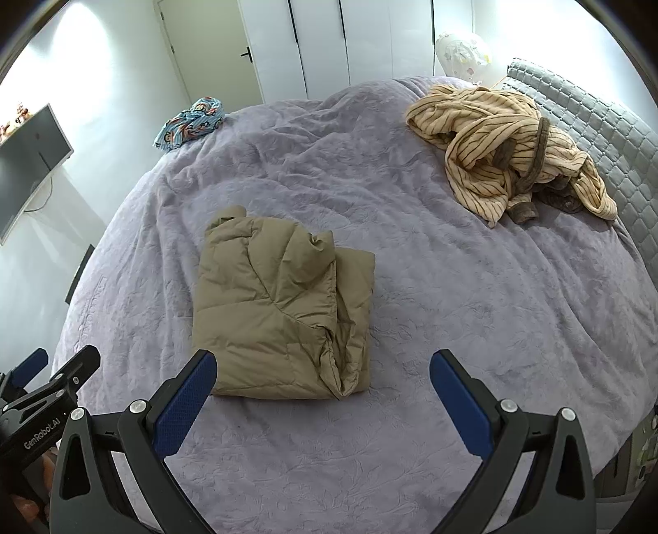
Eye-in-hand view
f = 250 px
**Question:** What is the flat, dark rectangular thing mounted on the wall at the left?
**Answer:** It looks like a wall-mounted television.

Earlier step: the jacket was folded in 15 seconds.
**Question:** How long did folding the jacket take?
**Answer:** 15 seconds

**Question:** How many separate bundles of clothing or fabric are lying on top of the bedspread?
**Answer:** There are three.

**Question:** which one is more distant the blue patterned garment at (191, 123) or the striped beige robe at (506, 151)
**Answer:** the blue patterned garment

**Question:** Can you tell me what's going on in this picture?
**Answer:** A gripper with two dark jaws is held over a bed with a greyish-purple cover, where a folded padded jacket, a crumpled striped garment and a small blue patterned bundle are lying.

